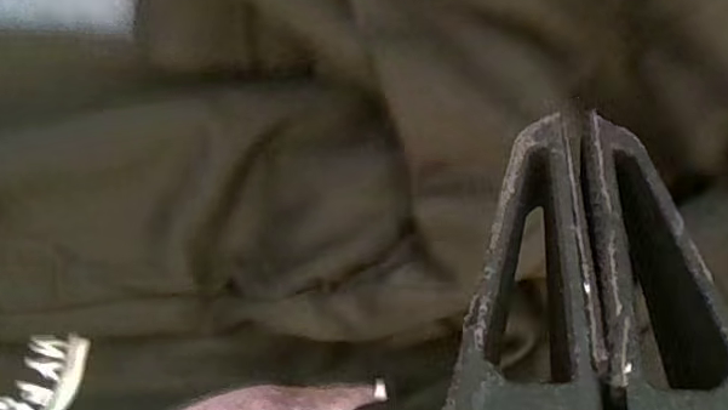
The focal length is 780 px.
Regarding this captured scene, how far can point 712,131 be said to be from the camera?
8.32 inches

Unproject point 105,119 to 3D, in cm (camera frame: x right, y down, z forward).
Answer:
(-7.5, -2.6, 24.7)

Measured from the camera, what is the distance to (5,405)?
23.8 cm

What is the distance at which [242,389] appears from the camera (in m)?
0.239

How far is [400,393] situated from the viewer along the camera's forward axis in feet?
0.759

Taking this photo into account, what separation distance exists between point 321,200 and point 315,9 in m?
0.059

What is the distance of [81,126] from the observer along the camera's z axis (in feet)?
0.812

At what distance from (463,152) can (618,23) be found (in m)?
0.063

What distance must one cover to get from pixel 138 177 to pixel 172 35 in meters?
0.045

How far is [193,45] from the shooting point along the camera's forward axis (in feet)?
0.831

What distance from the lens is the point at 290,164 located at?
250 millimetres

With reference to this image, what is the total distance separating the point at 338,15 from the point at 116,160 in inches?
3.09

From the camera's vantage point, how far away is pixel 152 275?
250 millimetres

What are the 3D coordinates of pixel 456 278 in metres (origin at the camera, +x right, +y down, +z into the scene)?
(0.027, 0.021, 0.223)

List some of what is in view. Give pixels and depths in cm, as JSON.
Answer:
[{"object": "garment", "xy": [331, 74], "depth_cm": 24.9}]
